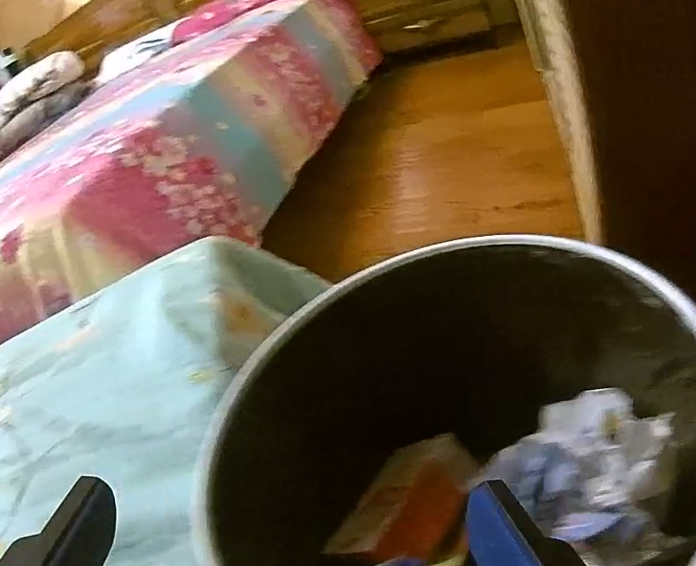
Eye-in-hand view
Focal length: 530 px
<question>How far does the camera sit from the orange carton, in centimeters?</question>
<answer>23 cm</answer>
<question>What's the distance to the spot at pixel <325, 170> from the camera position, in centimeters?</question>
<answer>149 cm</answer>
